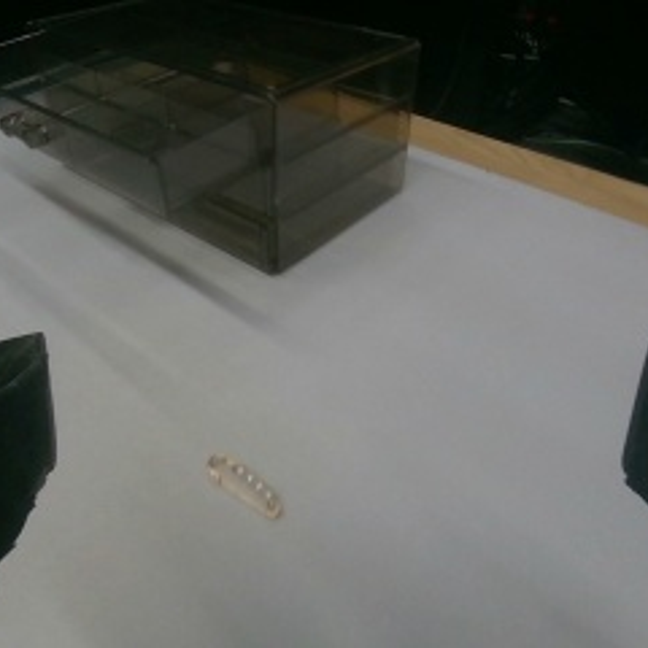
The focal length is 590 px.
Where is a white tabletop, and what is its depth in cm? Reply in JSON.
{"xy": [463, 392], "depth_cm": 27.9}
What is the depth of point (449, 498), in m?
0.236
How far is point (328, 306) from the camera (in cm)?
33.0
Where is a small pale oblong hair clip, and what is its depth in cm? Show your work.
Position in the image: (247, 487)
Opposite edges: (206, 460), (282, 507)
Apparent span = √((282 − 206)² + (507 − 460)²) = 89 px
True span ≈ 3.9 cm
Distance = focal length × true span ÷ apparent span = 590 × 3.9 ÷ 89 = 25.9 cm
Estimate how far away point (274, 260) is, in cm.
34.5
